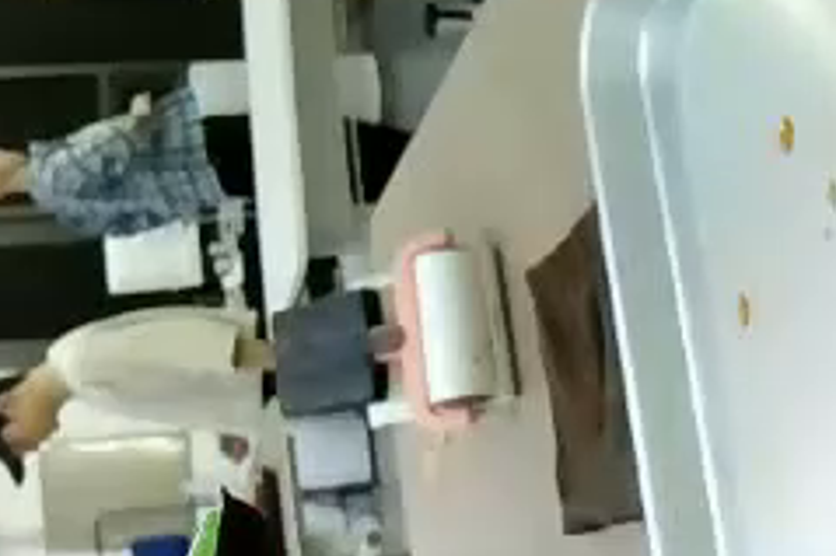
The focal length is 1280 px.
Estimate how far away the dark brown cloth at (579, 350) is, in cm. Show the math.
Real size ≈ 16.2 cm
Edge pixels: (564, 239), (604, 527)
Size in pixels = √((604 − 564)² + (527 − 239)²) = 291 px
Depth = focal length × real size ÷ size in pixels = 1280 × 16.2 ÷ 291 = 71.3 cm
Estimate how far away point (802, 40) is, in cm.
46.6
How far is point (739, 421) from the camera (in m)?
0.525
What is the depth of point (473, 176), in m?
0.929
